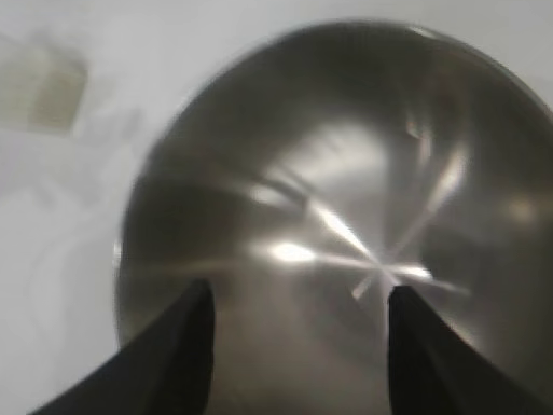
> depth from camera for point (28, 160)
Roughly 0.444m from the viewpoint.
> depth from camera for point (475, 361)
Roughly 0.088m from the viewpoint.
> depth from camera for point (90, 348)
Roughly 0.386m from the viewpoint.
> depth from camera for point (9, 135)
Roughly 0.459m from the viewpoint.
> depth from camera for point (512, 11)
Roughly 0.307m from the viewpoint.
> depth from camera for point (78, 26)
Roughly 0.446m from the viewpoint.
